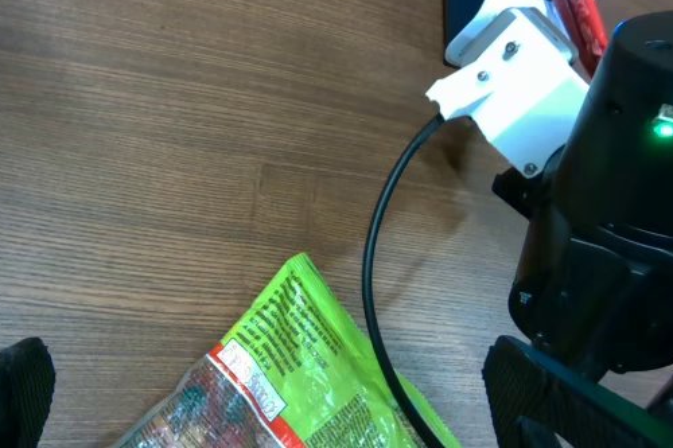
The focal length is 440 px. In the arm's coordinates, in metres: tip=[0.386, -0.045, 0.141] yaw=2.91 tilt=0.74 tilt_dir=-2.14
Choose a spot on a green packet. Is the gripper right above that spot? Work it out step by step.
Green packet: at (287, 389)
Going straight down, the gripper lands at: (186, 331)
Error right in the picture: about 0.051 m
Error up in the picture: about -0.028 m
Picture right, in the arm's axes = (cos(yaw), sin(yaw)) = (cos(2.91), sin(2.91)) = (-0.973, 0.230)
Picture up, in the arm's axes = (-sin(yaw), cos(yaw)) = (-0.230, -0.973)
Move = error right * picture right + error up * picture up = 0.051 * (-0.973, 0.230) + (-0.028) * (-0.230, -0.973) = (-0.043, 0.039) m
Target = tip + move = (0.386, -0.045) + (-0.043, 0.039) = (0.343, -0.006) m
Distance to move = sqrt((-0.043)^2 + 0.039^2) = 0.058 m
Lined up (within 0.02 m)? 0.058 >= 0.02, so no
